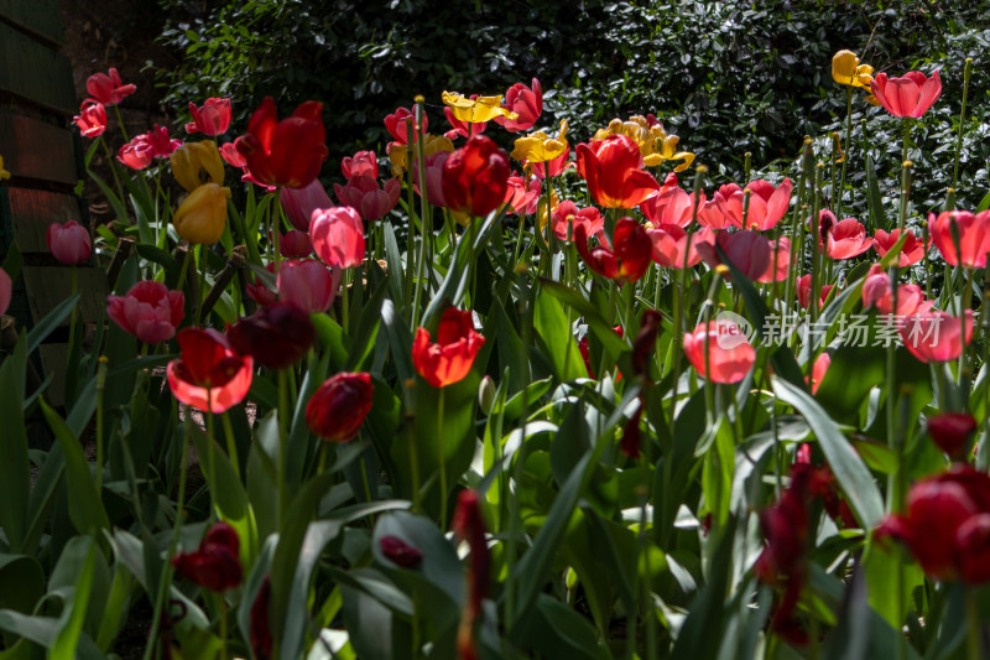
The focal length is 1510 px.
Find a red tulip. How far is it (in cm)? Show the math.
Position in the image: (285, 145)
Edge pixels: (248, 162), (322, 126)
Size in pixels = sqrt((322 - 248)^2 + (162 - 126)^2) = 82 px
Physical size: about 7.5 cm
Depth = focal length * physical size / size in pixels = 1510 * 7.5 / 82 = 138.1 cm
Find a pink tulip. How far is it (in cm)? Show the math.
Position in the image: (147, 311)
Edge pixels: (107, 307), (183, 315)
Size in pixels = sqrt((183 - 107)^2 + (315 - 307)^2) = 76 px
Physical size: about 7.4 cm
Depth = focal length * physical size / size in pixels = 1510 * 7.4 / 76 = 147.0 cm
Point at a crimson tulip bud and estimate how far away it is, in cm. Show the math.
Position in the image: (274, 334)
Edge pixels: (229, 339), (316, 331)
Size in pixels = sqrt((316 - 229)^2 + (339 - 331)^2) = 87 px
Physical size: about 6.2 cm
Depth = focal length * physical size / size in pixels = 1510 * 6.2 / 87 = 107.6 cm
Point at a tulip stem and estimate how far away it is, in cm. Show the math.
Position in the image: (442, 458)
Edge pixels: (441, 388), (443, 529)
Size in pixels = sqrt((443 - 441)^2 + (529 - 388)^2) = 141 px
Physical size: about 11.8 cm
Depth = focal length * physical size / size in pixels = 1510 * 11.8 / 141 = 126.4 cm
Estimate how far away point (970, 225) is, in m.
1.333
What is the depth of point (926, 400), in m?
1.445
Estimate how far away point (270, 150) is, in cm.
136.5
